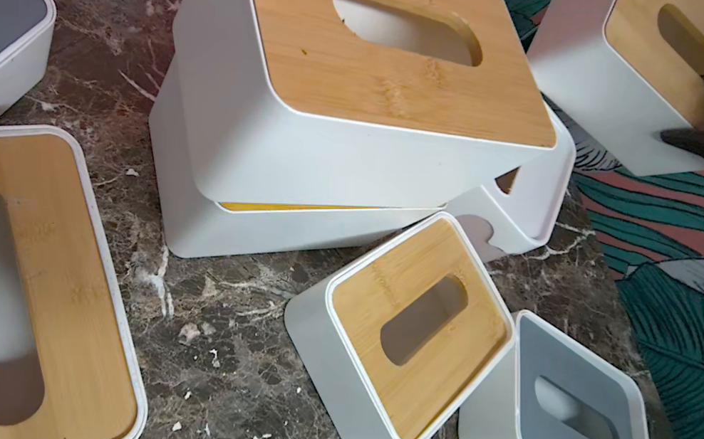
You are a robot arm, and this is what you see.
range to point (63,287) - 9.1 in
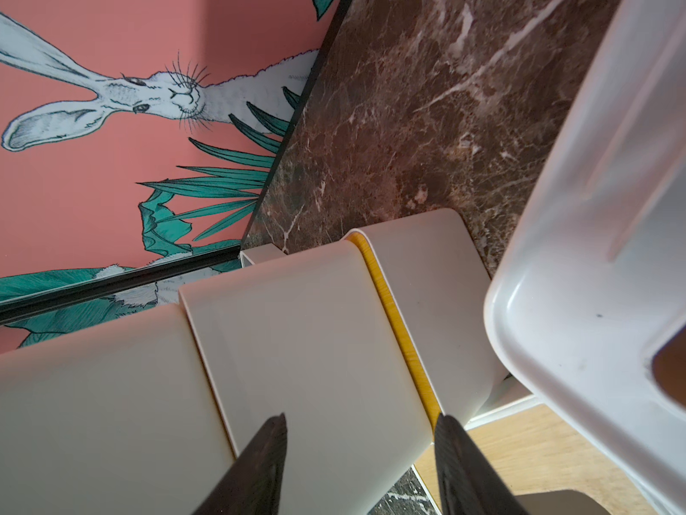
range to point (22,423) - 3.4 in
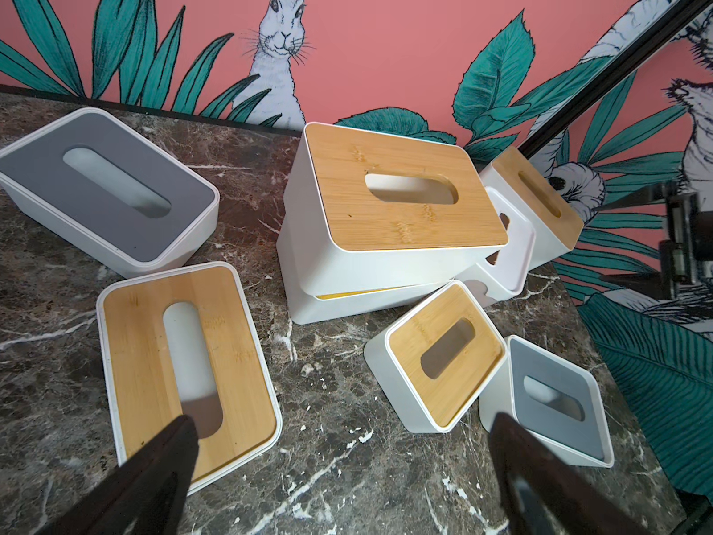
range to point (340,301) - 13.1 in
